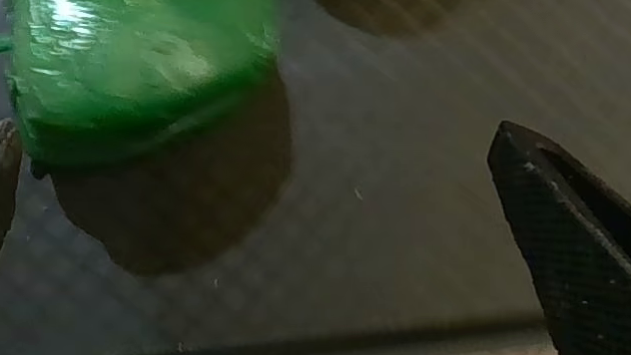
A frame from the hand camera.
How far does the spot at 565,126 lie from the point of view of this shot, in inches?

10.4 inches

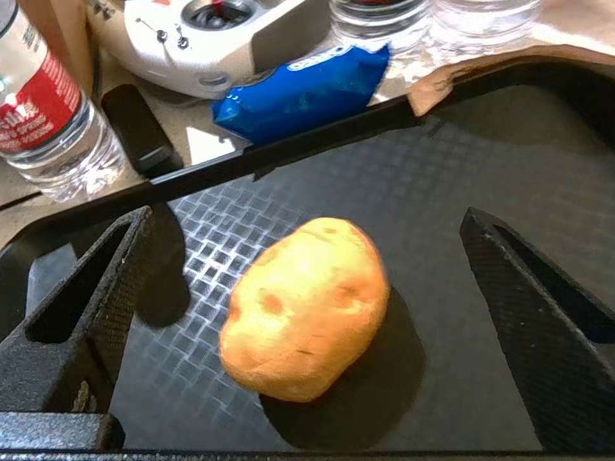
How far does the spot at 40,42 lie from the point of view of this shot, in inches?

8.5 inches

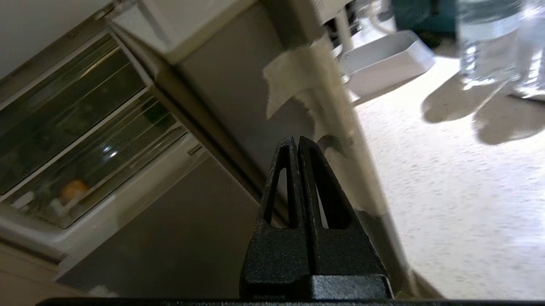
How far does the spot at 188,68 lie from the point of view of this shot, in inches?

4.0 inches

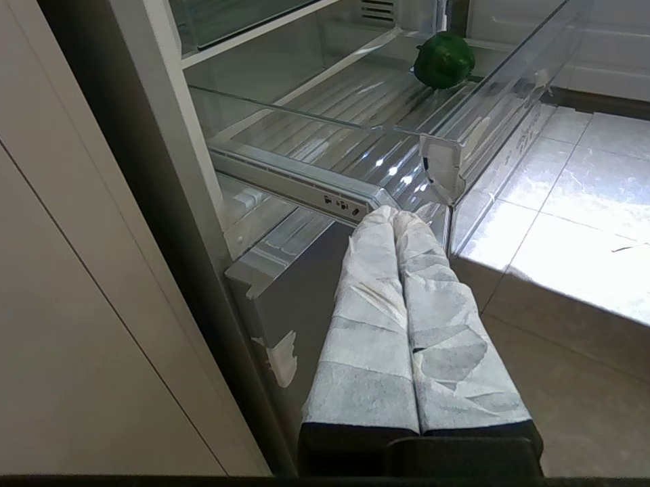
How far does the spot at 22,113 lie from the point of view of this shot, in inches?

12.3 inches

